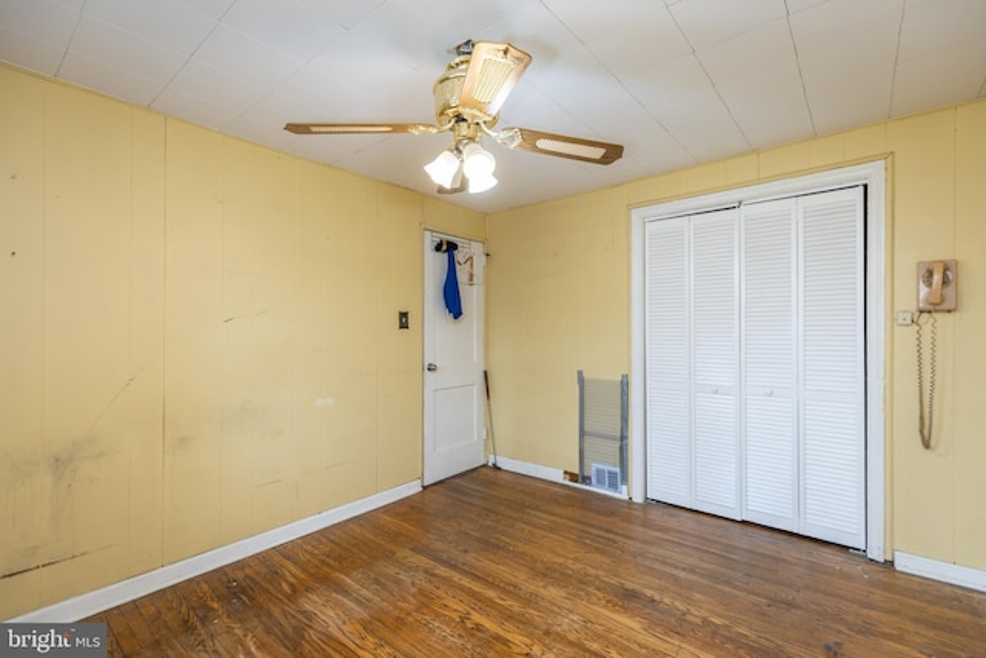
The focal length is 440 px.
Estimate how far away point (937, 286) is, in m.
2.238
